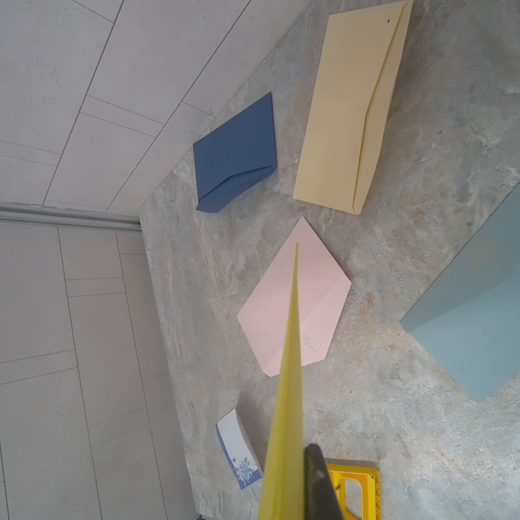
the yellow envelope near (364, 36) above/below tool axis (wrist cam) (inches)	up 7.0
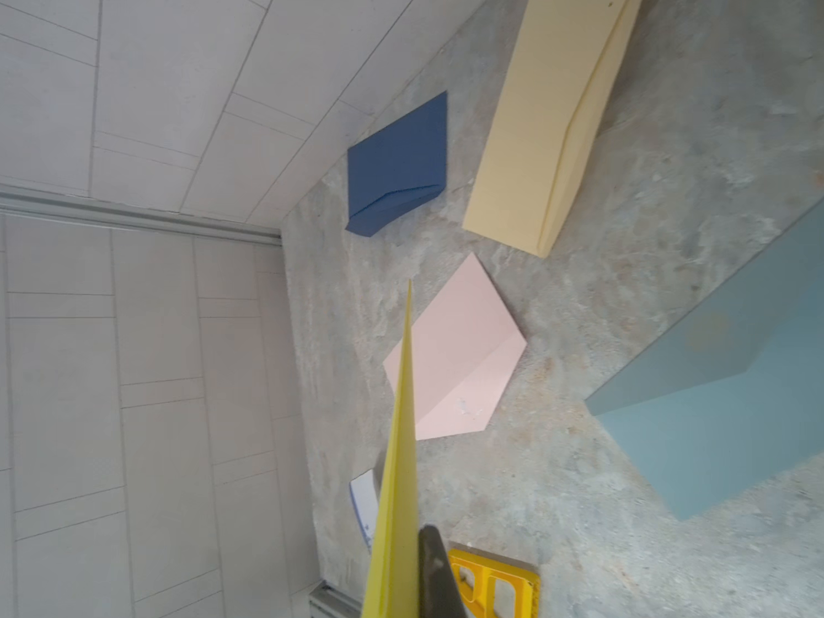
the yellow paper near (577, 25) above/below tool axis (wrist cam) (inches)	up 6.8
